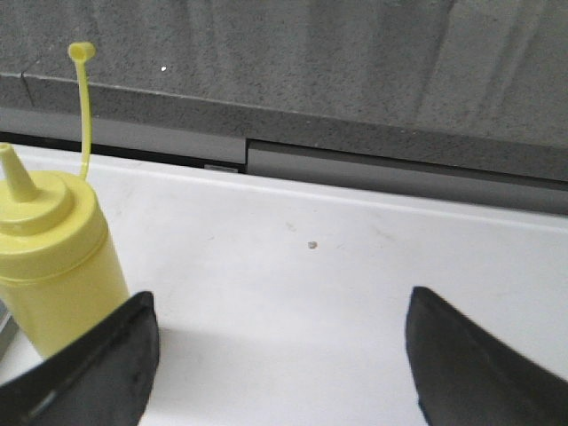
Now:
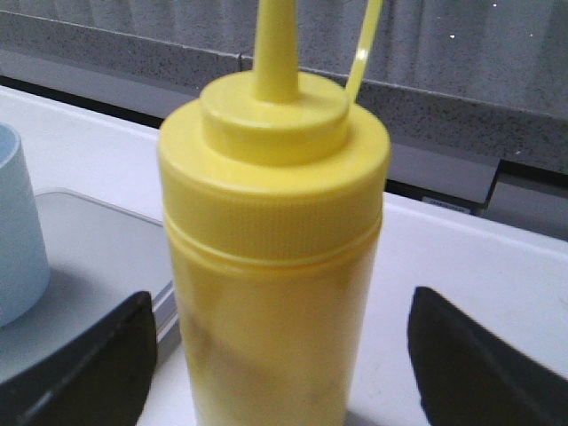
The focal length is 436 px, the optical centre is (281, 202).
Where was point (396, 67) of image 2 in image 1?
[158, 73]
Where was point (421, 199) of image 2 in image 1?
[203, 166]
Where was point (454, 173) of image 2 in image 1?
[219, 147]
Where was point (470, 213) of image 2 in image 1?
[238, 171]
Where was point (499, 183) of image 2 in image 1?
[250, 149]
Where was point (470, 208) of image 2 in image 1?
[238, 167]
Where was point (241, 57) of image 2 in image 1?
[23, 75]
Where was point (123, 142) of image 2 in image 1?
out of view
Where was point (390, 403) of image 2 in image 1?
[178, 316]
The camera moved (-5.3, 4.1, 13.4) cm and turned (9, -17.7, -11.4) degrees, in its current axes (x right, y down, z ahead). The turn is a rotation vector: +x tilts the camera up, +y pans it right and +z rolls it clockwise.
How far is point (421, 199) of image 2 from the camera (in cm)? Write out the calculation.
Match in image 1: (203, 166)
Lens distortion: small
With the camera's turn undone = (203, 166) rotated by (-9, 17.7, 11.4) degrees = (340, 234)
Parallax in x = 340 - 421 = -81 px
Pixels from centre = 340 - 281 = 59 px
Depth = (focal length * move right - pixels from centre * move ahead) / parallax = (436 * (-5.3) - 59 * 13.4) / (-81) = (-2310.8 - 790.6) / (-81) = -3101.4 / (-81) = 38.3 cm
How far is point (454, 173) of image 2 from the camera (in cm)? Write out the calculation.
Match in image 1: (219, 147)
Lens distortion: small
With the camera's turn undone = (219, 147) rotated by (-9, 17.7, 11.4) degrees = (359, 218)
Parallax in x = 359 - 454 = -95 px
Pixels from centre = 359 - 281 = 78 px
Depth = (focal length * move right - pixels from centre * move ahead) / parallax = (436 * (-5.3) - 78 * 13.4) / (-95) = (-2310.8 - 1045.2) / (-95) = -3356 / (-95) = 35.3 cm
